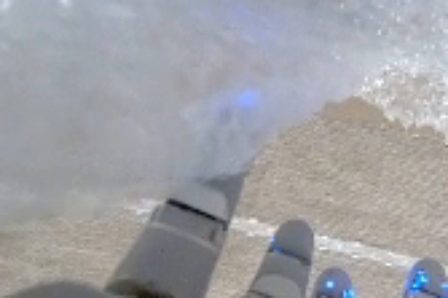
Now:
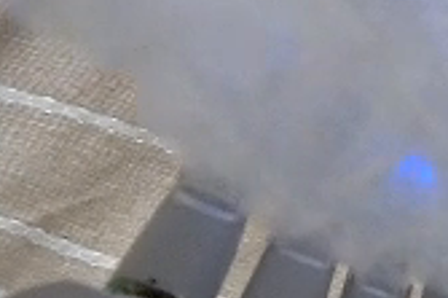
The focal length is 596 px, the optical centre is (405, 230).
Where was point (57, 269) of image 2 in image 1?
out of view
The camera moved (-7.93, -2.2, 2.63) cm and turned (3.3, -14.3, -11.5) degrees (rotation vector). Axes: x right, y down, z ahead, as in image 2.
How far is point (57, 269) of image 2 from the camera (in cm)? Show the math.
In image 1: out of view, so can't triangulate
Estimated depth ≈ 53.4 cm
